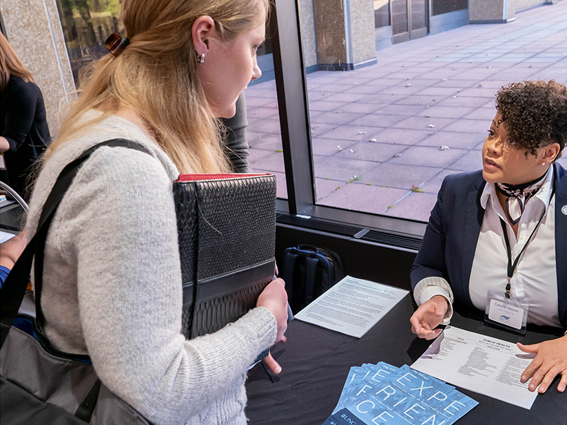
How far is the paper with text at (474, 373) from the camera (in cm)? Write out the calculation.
Edge pixels: (420, 355), (537, 394)
True span ≈ 34.6 cm
Span in the image = √((537 - 420)² + (394 - 355)²) = 123 px
Focal length ≈ 520 px
Distance = focal length × true span / span in the image = 520 × 34.6 / 123 = 146.3 cm
